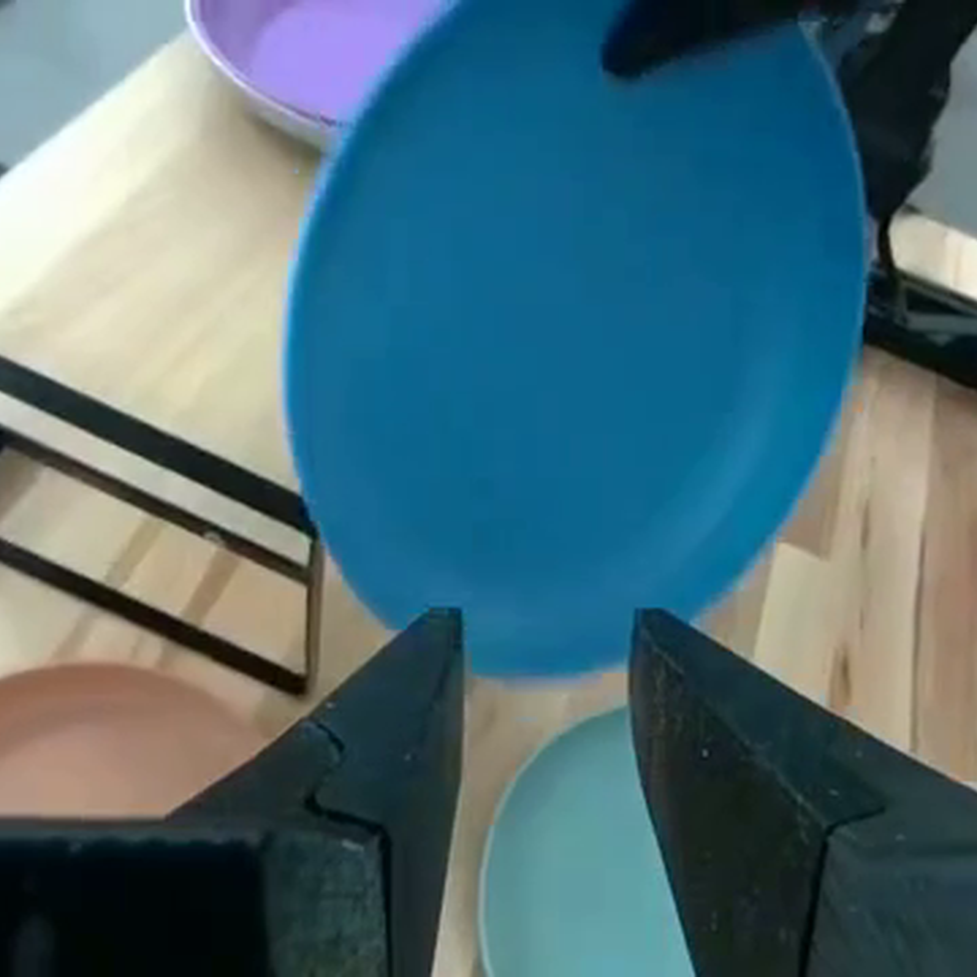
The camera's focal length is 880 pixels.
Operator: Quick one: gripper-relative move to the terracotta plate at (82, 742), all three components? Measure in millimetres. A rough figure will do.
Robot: left by 186, down by 179 and forward by 229
